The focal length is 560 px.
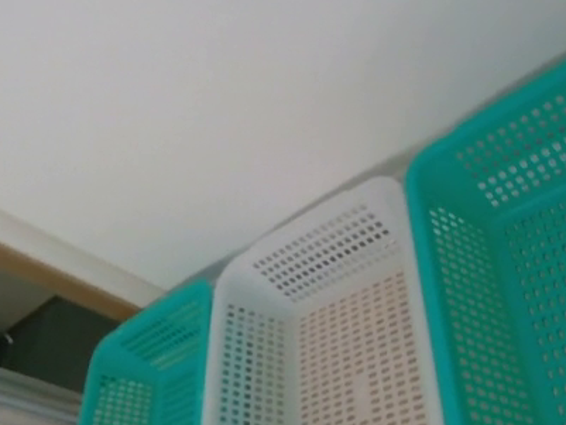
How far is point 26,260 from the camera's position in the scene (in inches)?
30.93

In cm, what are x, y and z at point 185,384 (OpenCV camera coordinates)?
(-14.0, 24.8, 78.4)

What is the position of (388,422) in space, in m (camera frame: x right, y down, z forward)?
(0.103, 0.204, 0.521)

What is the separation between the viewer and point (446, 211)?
527 millimetres

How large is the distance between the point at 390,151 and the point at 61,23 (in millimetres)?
350

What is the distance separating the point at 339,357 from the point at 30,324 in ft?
11.55

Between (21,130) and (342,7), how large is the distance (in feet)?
1.19

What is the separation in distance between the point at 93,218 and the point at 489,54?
0.50 meters

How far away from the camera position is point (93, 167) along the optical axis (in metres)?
0.65

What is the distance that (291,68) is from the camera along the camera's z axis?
0.54 m

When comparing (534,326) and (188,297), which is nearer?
(534,326)

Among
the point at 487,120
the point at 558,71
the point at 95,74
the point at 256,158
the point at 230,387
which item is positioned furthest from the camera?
the point at 256,158

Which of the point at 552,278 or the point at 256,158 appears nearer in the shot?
the point at 552,278

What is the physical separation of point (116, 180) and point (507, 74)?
44.1 cm

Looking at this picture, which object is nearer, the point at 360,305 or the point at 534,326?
the point at 534,326

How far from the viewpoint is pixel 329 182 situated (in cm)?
66.2

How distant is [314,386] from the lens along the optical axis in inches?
24.09

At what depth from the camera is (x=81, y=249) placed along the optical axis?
2.548 ft

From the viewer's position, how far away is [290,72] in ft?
1.79

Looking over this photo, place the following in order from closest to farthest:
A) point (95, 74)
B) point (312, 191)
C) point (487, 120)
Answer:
point (487, 120) → point (95, 74) → point (312, 191)

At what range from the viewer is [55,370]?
9.924ft

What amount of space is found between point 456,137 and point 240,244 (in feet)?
1.15

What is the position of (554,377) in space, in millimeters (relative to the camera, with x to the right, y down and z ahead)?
(222, 135, 439)
